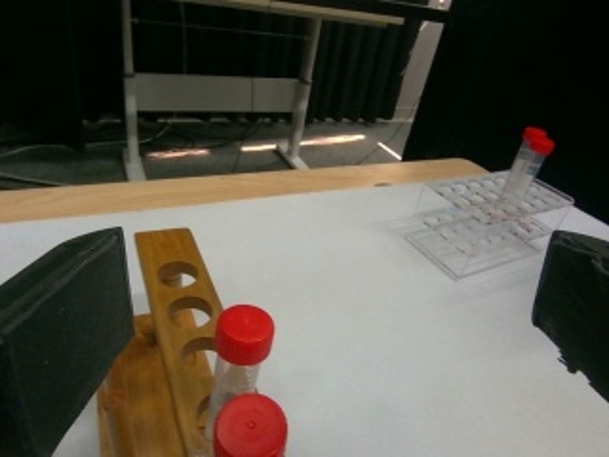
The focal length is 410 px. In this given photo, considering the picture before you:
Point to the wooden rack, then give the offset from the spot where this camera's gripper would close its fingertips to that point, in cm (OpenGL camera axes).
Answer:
[176, 305], offset (-7.4, -3.3, -10.1)

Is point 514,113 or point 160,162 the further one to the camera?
point 160,162

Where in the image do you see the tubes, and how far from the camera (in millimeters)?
(242,336), 140 millimeters

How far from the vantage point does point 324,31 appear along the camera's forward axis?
7.358 feet

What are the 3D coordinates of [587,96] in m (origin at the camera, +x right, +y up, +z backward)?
(0.751, 0.351, -1.112)

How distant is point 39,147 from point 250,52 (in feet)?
3.558

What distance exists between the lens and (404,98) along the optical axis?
2.847 m

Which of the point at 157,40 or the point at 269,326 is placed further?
the point at 157,40

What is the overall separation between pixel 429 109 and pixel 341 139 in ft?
2.889

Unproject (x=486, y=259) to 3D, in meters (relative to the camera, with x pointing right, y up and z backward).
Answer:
(0.200, -0.035, -0.459)

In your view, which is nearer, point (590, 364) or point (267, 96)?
point (590, 364)

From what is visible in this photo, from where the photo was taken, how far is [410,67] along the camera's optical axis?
271.4 centimetres

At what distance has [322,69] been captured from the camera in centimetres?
237.6

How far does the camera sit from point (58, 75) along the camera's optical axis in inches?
55.83

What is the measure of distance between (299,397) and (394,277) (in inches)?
6.76

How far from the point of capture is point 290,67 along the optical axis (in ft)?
7.442

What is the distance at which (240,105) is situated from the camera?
6.040 ft

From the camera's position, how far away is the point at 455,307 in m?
0.383

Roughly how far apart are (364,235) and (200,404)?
1.041 ft
